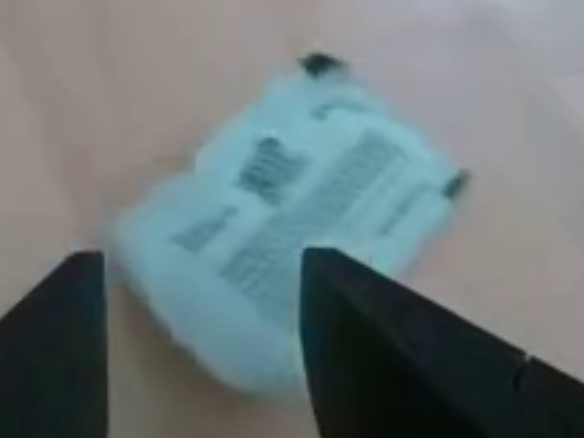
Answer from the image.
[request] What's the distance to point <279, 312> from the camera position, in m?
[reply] Around 0.116 meters.
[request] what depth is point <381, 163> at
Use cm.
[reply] Around 13.2 centimeters.
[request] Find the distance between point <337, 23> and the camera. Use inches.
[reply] Around 5.9 inches.
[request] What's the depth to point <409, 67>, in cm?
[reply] Around 15.3 centimeters.
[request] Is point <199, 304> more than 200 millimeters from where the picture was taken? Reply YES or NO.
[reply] NO.
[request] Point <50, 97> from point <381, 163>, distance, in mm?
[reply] Around 48 millimeters.
